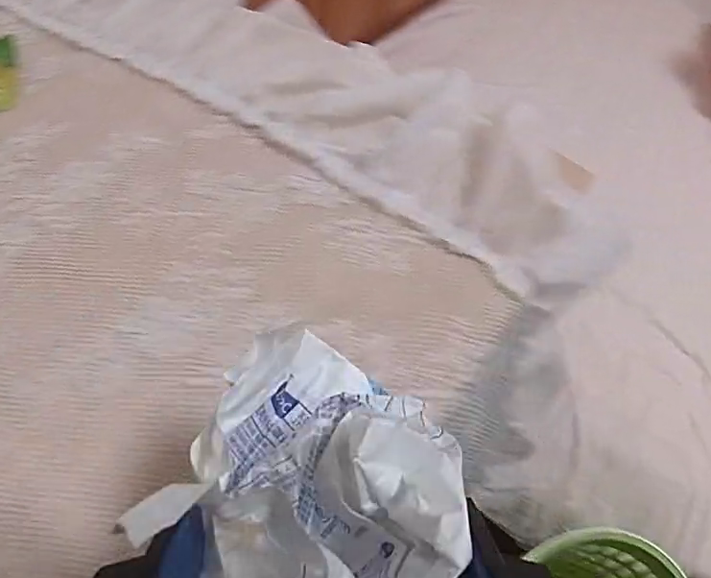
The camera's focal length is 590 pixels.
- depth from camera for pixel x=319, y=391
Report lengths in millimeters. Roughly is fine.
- around 116 mm
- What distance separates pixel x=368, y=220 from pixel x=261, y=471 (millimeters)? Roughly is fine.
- around 163 mm
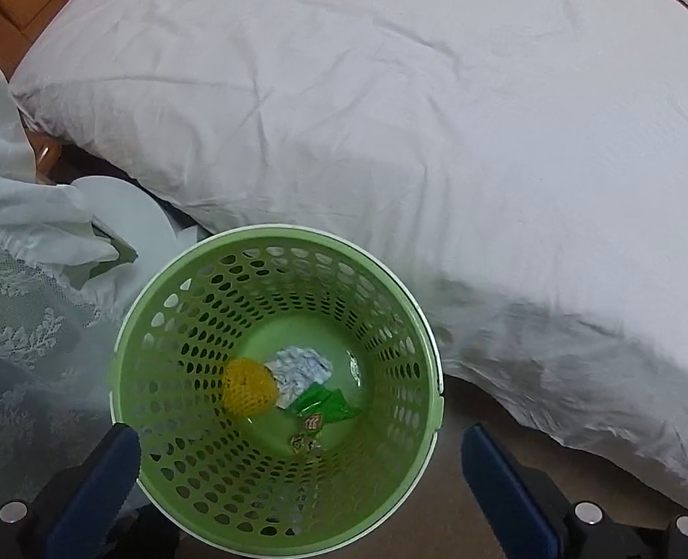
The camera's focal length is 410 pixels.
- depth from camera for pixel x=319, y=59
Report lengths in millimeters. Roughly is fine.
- around 388 mm
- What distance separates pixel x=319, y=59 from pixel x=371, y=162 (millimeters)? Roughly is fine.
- around 141 mm
